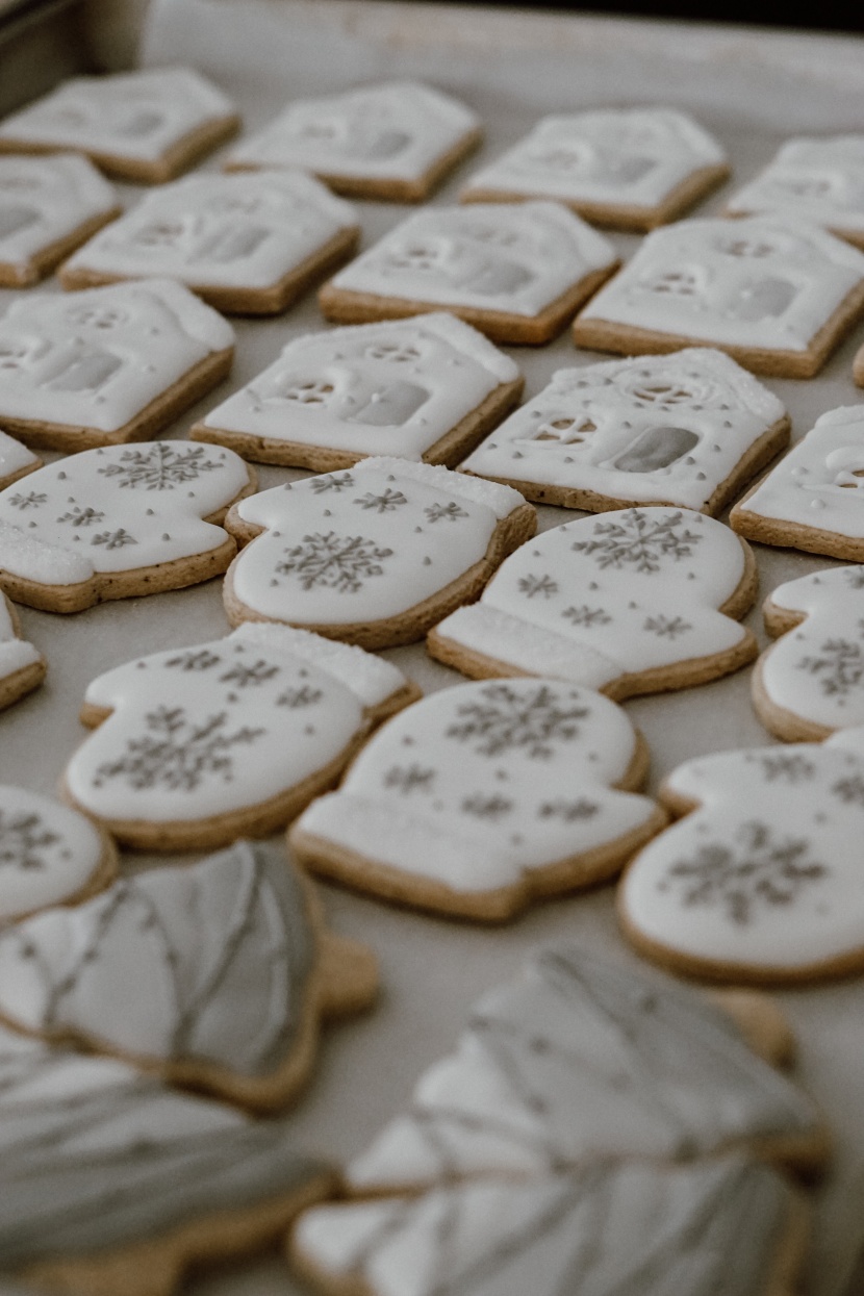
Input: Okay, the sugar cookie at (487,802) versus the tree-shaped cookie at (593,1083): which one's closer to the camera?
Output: The tree-shaped cookie
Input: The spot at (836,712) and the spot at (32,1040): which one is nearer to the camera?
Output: The spot at (32,1040)
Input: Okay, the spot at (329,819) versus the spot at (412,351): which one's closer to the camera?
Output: The spot at (329,819)
